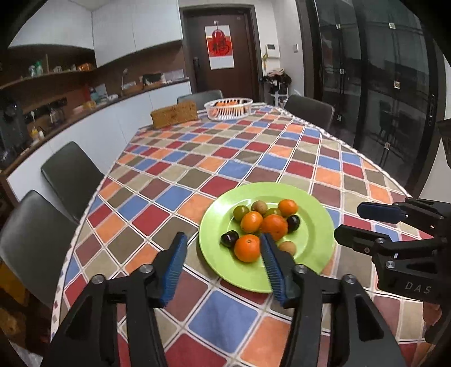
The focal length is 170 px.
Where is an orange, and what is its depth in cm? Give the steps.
Position in the image: (246, 249)
Opposite edges: (247, 234), (247, 262)
Apparent span = 262 - 234 = 28 px
Physical span: about 3.8 cm
Distance from the camera = focal length * physical span / apparent span = 170 * 3.8 / 28 = 23.1 cm
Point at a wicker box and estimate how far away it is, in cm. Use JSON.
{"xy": [185, 111], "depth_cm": 86.3}
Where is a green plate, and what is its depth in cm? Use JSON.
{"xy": [313, 237], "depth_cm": 24.3}
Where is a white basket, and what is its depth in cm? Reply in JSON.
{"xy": [216, 112], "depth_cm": 84.5}
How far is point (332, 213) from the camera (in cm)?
28.7
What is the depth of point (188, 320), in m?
0.177
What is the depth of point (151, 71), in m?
1.605
